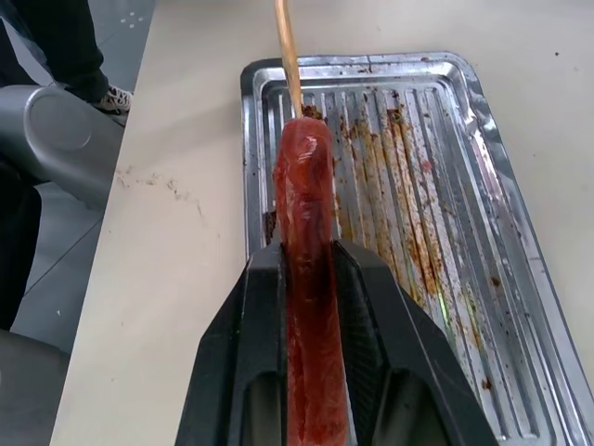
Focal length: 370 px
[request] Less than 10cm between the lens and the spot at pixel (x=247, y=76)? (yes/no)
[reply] no
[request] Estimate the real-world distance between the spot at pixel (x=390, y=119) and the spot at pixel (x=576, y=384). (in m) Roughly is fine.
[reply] about 0.16m
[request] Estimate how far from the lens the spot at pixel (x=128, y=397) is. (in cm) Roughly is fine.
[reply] about 15cm
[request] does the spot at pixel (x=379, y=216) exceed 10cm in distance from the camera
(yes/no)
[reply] yes
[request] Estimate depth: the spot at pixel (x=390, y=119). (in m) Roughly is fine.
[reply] about 0.22m
